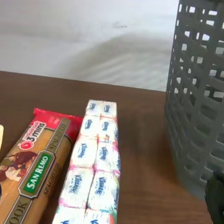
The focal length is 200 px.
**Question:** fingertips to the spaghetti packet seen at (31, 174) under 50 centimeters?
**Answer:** yes

